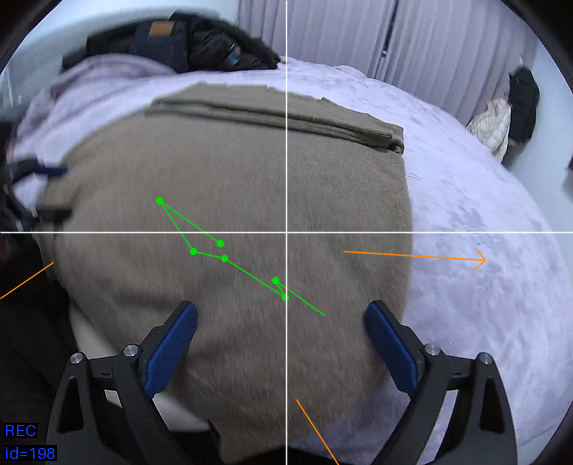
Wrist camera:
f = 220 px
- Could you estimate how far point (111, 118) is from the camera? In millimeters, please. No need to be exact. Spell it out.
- two hundred forty-seven millimetres
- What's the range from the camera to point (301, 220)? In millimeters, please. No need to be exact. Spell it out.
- one hundred twenty-four millimetres
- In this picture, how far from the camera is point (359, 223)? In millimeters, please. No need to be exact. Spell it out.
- one hundred twenty-four millimetres
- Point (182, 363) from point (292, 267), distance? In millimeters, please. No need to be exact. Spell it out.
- sixty-eight millimetres
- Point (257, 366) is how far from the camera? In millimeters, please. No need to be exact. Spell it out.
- seventy-seven millimetres
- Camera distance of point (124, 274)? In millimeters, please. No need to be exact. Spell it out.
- ninety-five millimetres
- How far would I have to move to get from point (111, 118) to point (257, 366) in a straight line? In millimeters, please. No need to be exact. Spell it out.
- four hundred twenty-two millimetres
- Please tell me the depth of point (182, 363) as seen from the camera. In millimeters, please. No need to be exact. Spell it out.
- seventy-seven millimetres
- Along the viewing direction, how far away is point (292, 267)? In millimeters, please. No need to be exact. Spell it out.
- one hundred six millimetres
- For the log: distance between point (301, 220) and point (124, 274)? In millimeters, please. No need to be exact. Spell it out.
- one hundred two millimetres
